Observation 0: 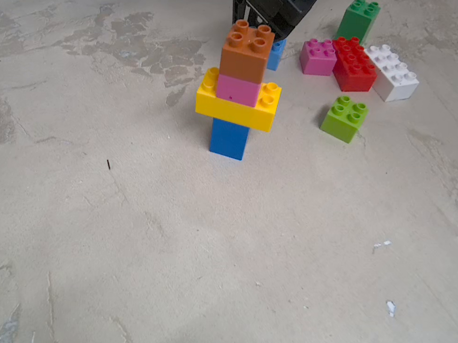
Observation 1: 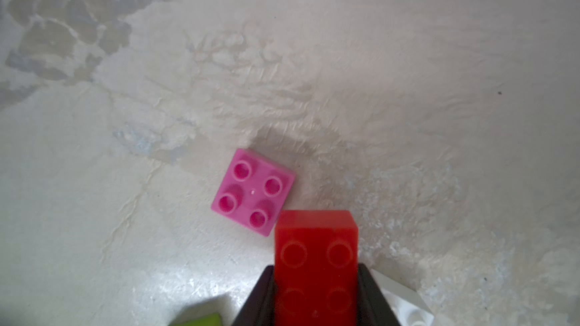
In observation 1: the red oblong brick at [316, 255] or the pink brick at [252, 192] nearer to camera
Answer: red oblong brick
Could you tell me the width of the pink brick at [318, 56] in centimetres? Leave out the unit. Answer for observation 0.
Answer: 4.0
